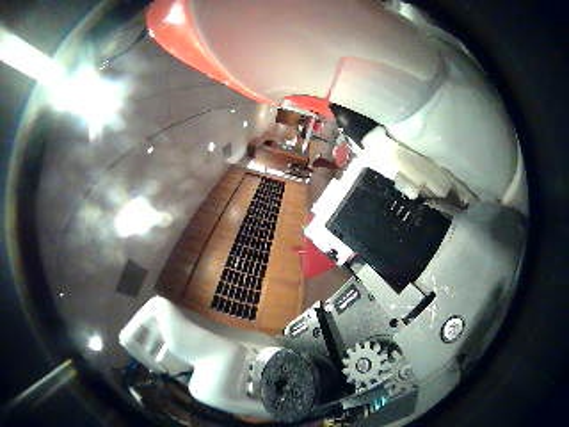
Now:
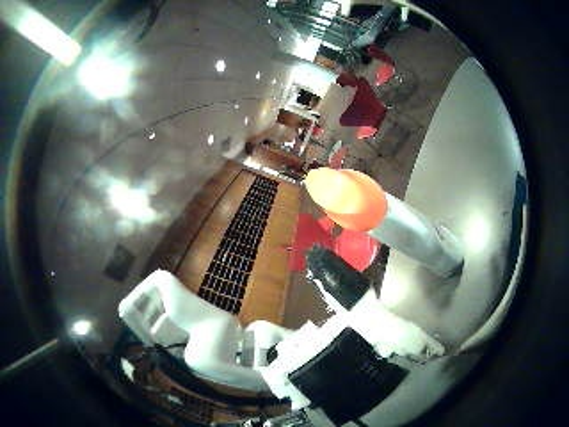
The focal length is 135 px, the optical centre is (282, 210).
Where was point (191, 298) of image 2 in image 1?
[191, 328]
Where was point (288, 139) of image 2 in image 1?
[290, 138]
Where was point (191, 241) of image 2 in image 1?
[201, 250]
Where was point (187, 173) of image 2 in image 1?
[191, 183]
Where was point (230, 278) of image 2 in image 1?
[244, 284]
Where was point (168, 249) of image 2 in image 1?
[179, 261]
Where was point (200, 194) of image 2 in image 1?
[206, 203]
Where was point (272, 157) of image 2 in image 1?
[276, 157]
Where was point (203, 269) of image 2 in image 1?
[216, 277]
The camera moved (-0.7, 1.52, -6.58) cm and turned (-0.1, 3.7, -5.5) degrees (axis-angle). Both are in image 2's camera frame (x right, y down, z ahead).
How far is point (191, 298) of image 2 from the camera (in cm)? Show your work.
Match in image 1: (191, 328)
Lens distortion: too large to triangulate
Depth by eye ≈ 22.0 cm
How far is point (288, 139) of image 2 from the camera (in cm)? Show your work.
Match in image 1: (290, 138)
Lens distortion: small
Corrected for the turn = (290, 138) rotated by (0.1, -3.7, 5.5) degrees = (288, 139)
Shift in x = 288 − 288 = 0 px, too small to triangulate
Depth by eye ≈ 589.6 cm
